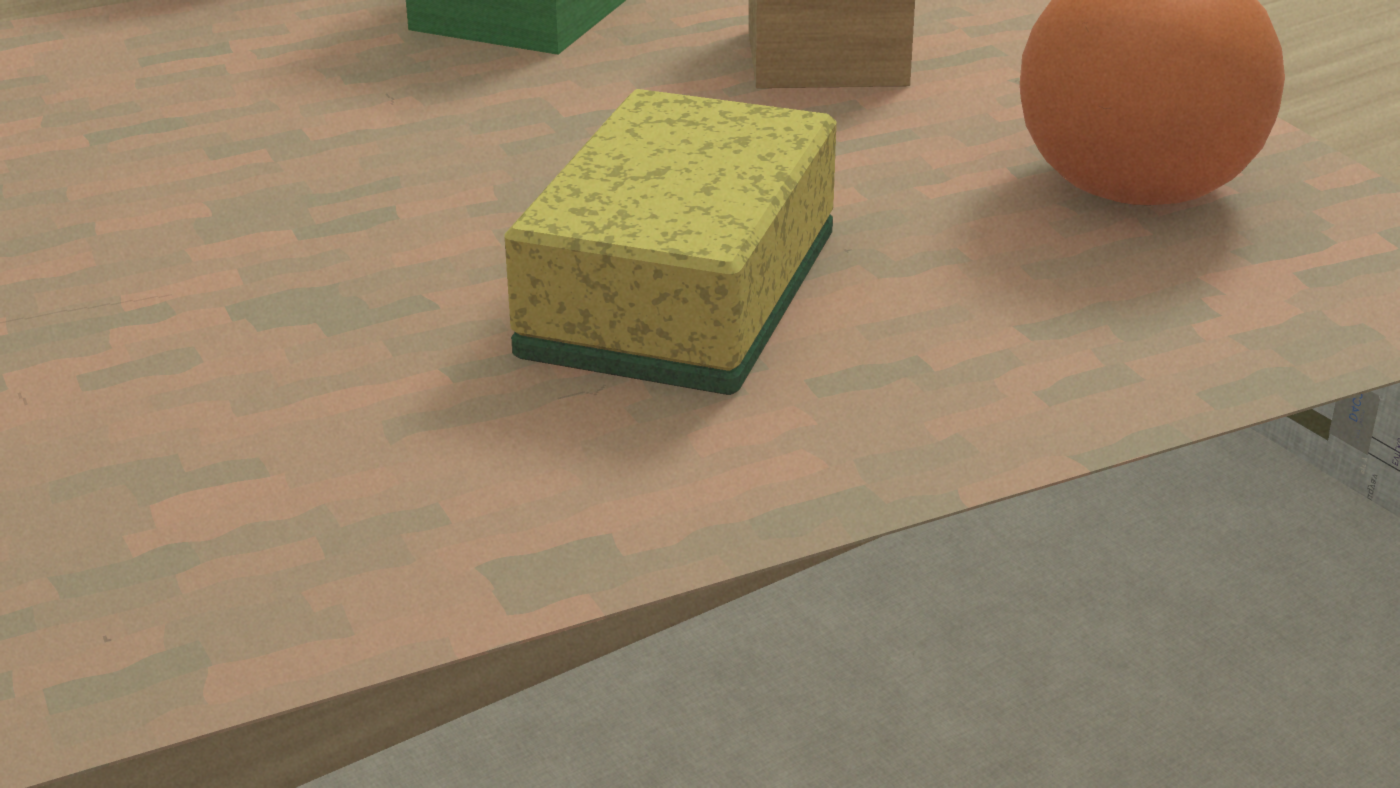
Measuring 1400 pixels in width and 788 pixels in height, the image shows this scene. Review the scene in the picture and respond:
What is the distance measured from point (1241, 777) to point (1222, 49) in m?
1.14

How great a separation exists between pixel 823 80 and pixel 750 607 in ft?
3.73

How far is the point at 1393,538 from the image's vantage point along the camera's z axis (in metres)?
1.77

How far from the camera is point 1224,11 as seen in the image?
19.10 inches

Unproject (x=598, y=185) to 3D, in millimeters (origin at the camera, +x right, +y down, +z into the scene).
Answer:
(-24, -50, 456)

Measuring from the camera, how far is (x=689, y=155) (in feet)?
1.54

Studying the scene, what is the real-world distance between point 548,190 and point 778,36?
152 mm

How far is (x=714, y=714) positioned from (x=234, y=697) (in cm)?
123.8

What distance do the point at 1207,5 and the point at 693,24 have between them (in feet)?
0.66

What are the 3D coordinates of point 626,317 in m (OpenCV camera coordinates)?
(-0.017, -0.018, 0.438)

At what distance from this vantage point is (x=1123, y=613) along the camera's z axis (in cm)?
167.9

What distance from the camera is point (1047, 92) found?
49.8 cm

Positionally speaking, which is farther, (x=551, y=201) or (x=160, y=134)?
(x=160, y=134)

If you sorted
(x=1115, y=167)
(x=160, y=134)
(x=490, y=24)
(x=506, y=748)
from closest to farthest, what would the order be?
1. (x=1115, y=167)
2. (x=160, y=134)
3. (x=490, y=24)
4. (x=506, y=748)

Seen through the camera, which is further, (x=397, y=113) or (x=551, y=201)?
(x=397, y=113)

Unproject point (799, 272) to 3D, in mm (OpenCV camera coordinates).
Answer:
(25, -31, 480)

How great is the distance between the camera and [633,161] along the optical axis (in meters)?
0.47

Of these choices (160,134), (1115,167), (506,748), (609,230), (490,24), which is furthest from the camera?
(506,748)

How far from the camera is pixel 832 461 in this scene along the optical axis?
41.9 cm

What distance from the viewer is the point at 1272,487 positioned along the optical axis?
183.9 cm

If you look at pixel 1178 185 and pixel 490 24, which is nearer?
pixel 1178 185

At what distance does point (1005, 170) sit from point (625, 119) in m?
0.12

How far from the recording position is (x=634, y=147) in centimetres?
47.4
